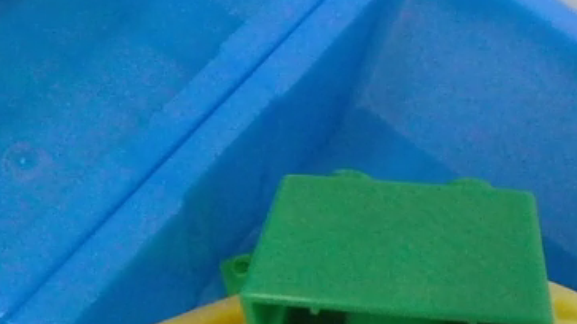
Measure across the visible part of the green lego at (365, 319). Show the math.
Real size ≈ 3.1 cm
Opposite edges: (248, 319), (552, 319)
Apparent size = 552 − 248 = 304 px
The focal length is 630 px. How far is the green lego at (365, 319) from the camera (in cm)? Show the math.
Distance = focal length × real size ÷ apparent size = 630 × 3.1 ÷ 304 = 6.4 cm
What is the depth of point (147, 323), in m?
0.189
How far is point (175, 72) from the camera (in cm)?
28.0
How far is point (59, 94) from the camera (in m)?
0.263
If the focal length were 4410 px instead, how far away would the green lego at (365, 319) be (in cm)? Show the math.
Distance = focal length × real size ÷ apparent size = 4410 × 3.1 ÷ 304 = 45.0 cm
